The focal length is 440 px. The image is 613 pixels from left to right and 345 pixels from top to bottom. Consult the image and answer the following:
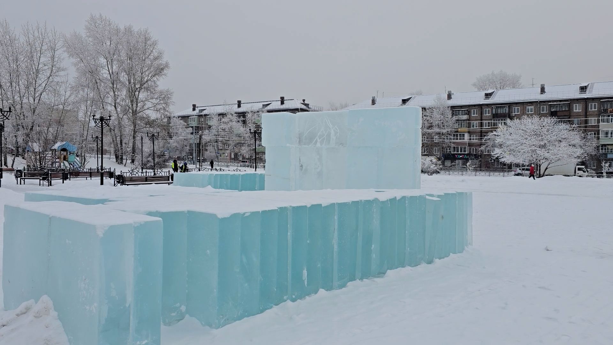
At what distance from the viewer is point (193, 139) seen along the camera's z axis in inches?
2212

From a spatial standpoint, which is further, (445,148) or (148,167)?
(445,148)

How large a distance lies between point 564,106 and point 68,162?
5266 centimetres

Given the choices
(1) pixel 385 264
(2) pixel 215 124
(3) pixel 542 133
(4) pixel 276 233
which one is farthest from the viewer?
(2) pixel 215 124

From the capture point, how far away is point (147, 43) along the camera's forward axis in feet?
136

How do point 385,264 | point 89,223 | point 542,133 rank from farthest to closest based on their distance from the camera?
point 542,133
point 385,264
point 89,223

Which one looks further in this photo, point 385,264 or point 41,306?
point 385,264

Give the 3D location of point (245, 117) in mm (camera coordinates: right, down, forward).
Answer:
(-9807, -8834, 70875)

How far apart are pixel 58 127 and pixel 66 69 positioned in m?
5.29

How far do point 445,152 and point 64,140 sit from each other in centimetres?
4605

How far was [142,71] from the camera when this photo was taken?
40.9 meters

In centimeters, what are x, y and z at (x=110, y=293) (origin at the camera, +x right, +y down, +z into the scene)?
(-148, 91, 334)

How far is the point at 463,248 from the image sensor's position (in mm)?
8422

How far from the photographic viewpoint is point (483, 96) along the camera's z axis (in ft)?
190

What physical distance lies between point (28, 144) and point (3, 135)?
6.68 feet

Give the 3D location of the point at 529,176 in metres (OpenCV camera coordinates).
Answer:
(16.15, 0.27, 31.95)

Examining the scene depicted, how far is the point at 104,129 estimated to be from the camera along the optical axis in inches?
1676

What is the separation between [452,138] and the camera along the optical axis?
58.0 meters

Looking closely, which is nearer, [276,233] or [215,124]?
[276,233]

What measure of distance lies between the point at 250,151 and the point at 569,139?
3780cm

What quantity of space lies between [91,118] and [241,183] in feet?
117

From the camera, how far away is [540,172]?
4312 cm

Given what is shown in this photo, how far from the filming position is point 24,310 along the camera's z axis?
408cm
